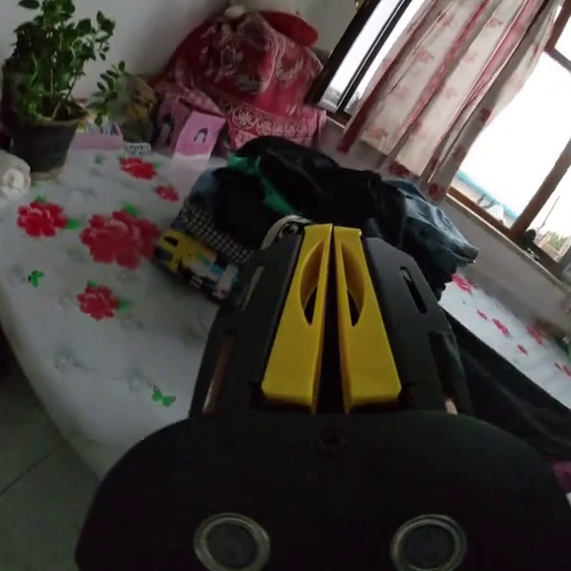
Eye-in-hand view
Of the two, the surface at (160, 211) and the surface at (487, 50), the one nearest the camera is the surface at (160, 211).
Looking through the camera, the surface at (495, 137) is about 167.8 cm away.
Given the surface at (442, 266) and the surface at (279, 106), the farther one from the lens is the surface at (279, 106).
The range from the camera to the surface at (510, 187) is 182.5 cm.
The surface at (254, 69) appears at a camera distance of 106.3 cm.
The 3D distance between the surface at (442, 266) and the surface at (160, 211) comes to 88.6 cm.
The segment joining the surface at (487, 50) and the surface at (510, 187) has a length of 124.9 cm.
